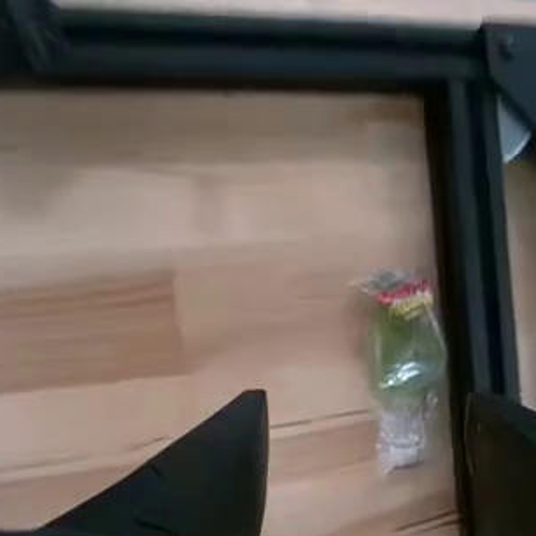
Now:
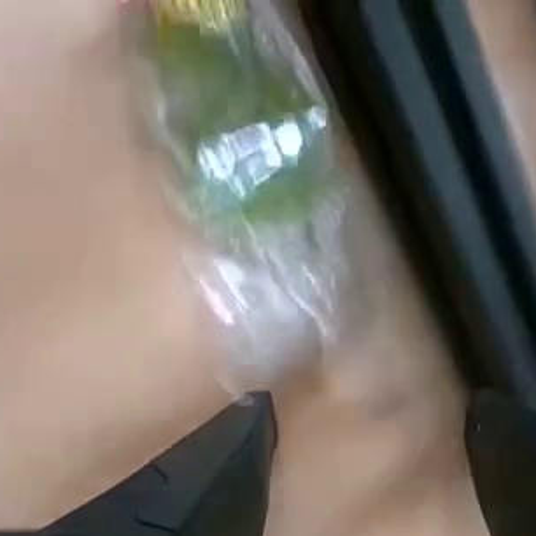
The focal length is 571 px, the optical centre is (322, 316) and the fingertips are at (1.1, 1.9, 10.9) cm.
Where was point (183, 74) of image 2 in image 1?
[388, 333]
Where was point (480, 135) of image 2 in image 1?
[503, 369]
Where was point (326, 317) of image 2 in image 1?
[421, 443]
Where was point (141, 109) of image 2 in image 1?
[363, 341]
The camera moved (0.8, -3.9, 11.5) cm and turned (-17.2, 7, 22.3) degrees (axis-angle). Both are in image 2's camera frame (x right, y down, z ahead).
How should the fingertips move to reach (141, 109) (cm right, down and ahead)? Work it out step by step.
Same point in image 1: (363, 341)
Lens distortion: small
Corrected for the turn = (363, 341) rotated by (17.2, -7, -22.3) degrees = (267, 166)
Disparity in x = 267 - 141 = 126 px
Pixels from centre = 267 - 322 = -55 px
Depth = (focal length × move right - pixels from centre × move ahead) / disparity = (571 × 0.8 - (-55) × 11.5) / 126 = (456.8 - (-632.5)) / 126 = 1089.3 / 126 = 8.6 cm
Right of the camera = (x - centre x) × depth / focal length = (141 - 322) × 8.6 / 571 = -2.7 cm
Down from the camera = (y - centre y) × depth / focal length = (109 - 316) × 8.6 / 571 = -3.1 cm
From the fingertips = (right, down, depth) - fingertips = (-2.7, -3.1, 8.6) - (1.1, 1.9, 10.9) = (-3.8, -5.0, -2.3) cm
Is that point where the fingertips would close? no
